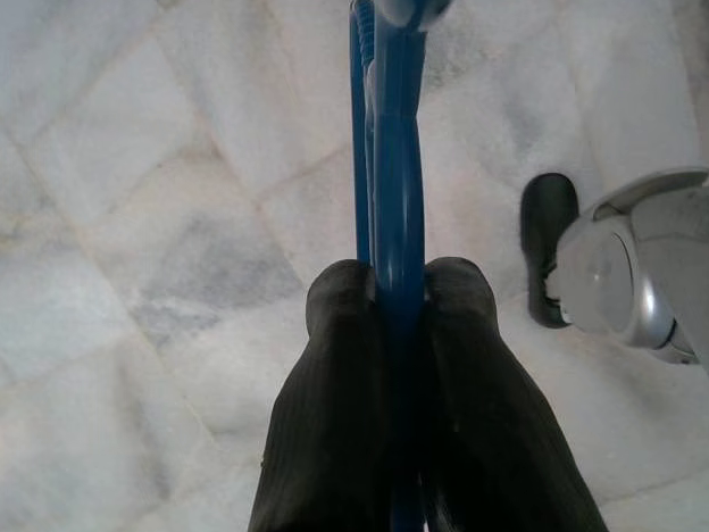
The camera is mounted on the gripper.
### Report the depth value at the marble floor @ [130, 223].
66.3 centimetres

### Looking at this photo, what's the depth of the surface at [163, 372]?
68.0 centimetres

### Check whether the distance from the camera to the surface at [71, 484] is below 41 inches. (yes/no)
yes

